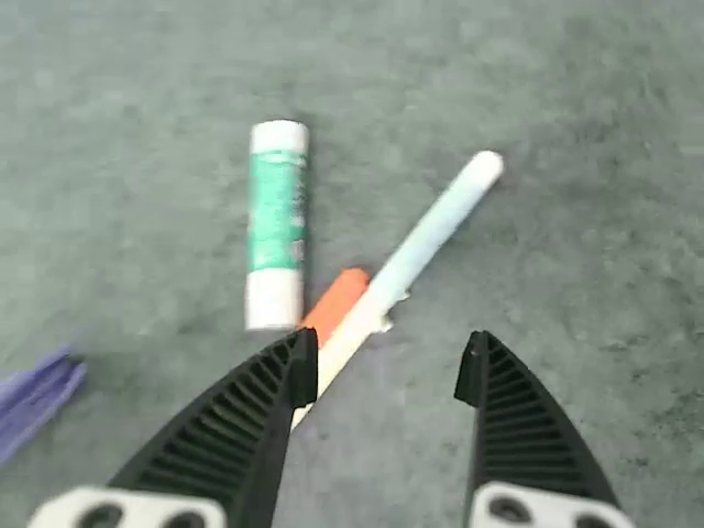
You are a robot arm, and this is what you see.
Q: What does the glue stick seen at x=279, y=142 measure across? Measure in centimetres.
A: 2.3 centimetres
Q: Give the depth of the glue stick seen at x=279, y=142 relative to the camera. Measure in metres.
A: 0.207 metres
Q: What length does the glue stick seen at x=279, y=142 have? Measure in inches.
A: 3.5 inches
